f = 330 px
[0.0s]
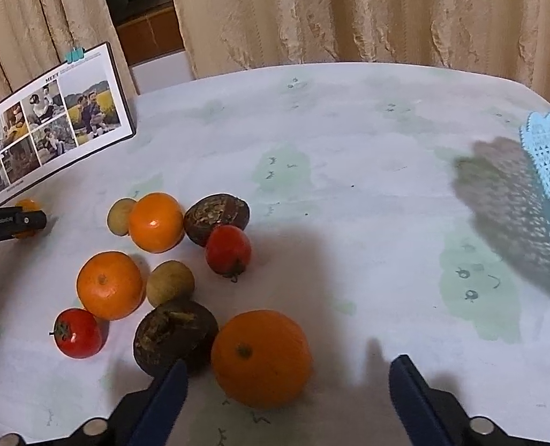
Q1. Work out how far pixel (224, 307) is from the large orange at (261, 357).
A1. 6.1 cm or so.

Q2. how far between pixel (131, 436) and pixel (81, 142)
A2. Somewhere around 43.5 cm.

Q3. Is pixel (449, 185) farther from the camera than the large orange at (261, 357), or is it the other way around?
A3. That's pixel (449, 185).

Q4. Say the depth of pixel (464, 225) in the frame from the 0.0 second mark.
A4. The depth is 18.2 cm.

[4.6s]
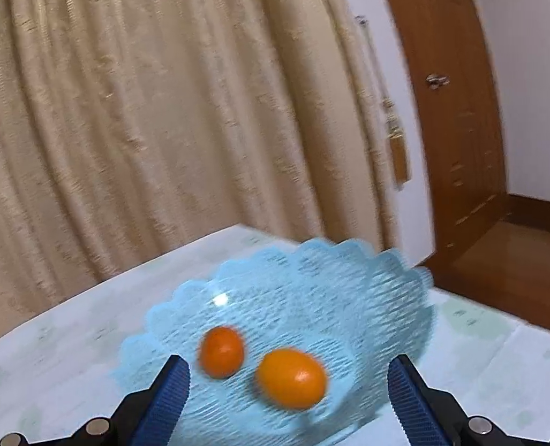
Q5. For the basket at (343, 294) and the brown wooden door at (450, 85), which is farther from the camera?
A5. That's the brown wooden door.

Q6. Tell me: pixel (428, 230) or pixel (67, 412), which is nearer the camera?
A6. Pixel (67, 412) is nearer.

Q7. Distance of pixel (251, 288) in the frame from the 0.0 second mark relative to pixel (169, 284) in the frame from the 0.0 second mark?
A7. That's roughly 4.3 cm.

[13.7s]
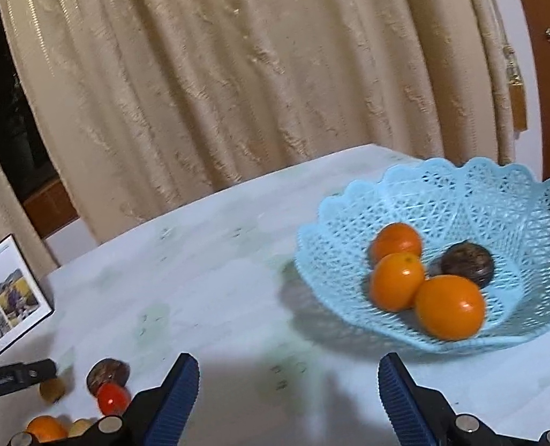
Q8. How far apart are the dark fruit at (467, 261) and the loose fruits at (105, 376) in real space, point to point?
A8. It's about 28.2 cm.

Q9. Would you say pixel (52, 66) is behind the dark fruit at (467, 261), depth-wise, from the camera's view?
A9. Yes

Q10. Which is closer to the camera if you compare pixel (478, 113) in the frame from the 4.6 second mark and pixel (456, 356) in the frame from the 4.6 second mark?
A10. I'd say pixel (456, 356) in the frame from the 4.6 second mark.

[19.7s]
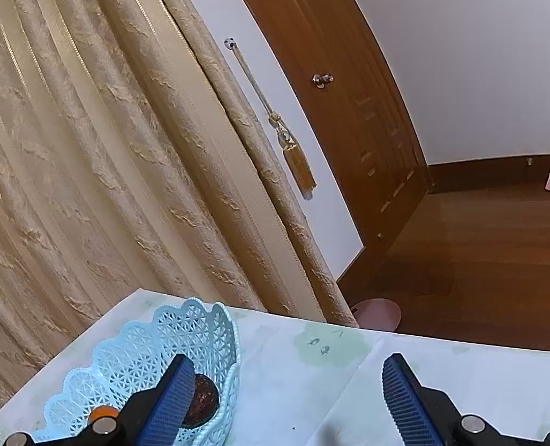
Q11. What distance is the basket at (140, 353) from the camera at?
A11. Looks like 27.4 cm.

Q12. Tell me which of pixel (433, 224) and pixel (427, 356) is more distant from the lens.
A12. Pixel (433, 224) is deeper.

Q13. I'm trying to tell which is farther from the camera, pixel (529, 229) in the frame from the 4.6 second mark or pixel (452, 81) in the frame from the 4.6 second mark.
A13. That would be pixel (529, 229) in the frame from the 4.6 second mark.

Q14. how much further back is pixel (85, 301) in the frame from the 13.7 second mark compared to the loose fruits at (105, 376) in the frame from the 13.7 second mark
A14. 18.4 cm behind.

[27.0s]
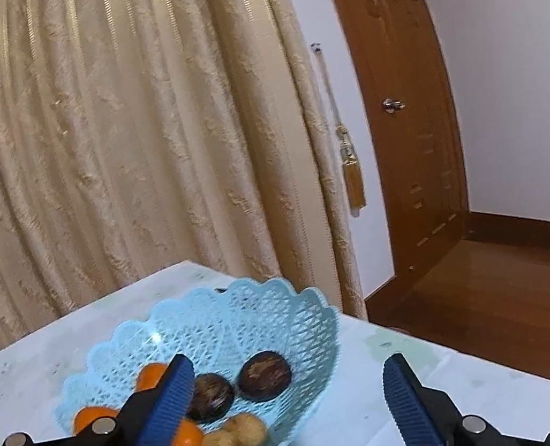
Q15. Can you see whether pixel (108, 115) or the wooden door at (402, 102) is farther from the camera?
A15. My answer is the wooden door at (402, 102).

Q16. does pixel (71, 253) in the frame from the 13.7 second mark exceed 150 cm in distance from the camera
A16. No

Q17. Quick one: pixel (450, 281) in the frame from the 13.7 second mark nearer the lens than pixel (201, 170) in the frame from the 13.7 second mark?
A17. Yes

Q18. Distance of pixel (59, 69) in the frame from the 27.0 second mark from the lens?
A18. That's 54.3 cm.

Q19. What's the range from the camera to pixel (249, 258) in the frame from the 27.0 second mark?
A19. 92.0 cm, roughly.

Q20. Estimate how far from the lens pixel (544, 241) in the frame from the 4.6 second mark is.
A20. That's 152.6 cm.

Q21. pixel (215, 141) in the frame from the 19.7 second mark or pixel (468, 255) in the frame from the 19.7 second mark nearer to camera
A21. Closer: pixel (215, 141) in the frame from the 19.7 second mark

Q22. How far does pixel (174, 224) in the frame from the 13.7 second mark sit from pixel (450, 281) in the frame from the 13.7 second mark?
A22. Around 42.9 cm.

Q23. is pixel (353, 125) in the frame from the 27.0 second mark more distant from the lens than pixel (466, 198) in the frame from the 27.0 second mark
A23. No

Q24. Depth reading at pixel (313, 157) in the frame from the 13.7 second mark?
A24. 74.8 cm, roughly.

